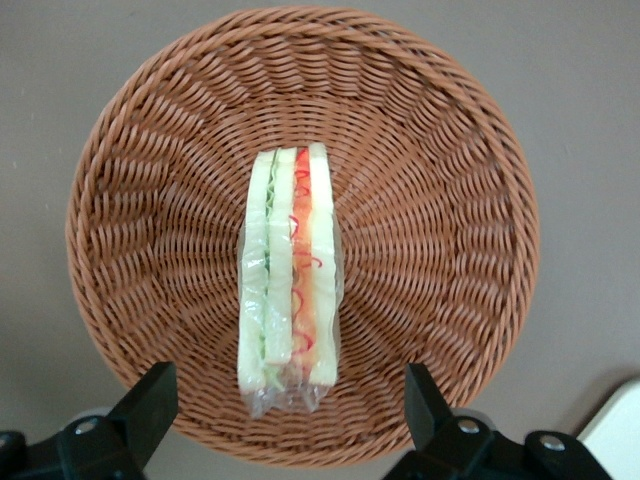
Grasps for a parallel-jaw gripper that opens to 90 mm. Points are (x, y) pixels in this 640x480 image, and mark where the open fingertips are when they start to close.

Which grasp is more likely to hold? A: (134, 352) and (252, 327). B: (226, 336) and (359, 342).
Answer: B

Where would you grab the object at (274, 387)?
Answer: [[224, 316], [361, 293]]

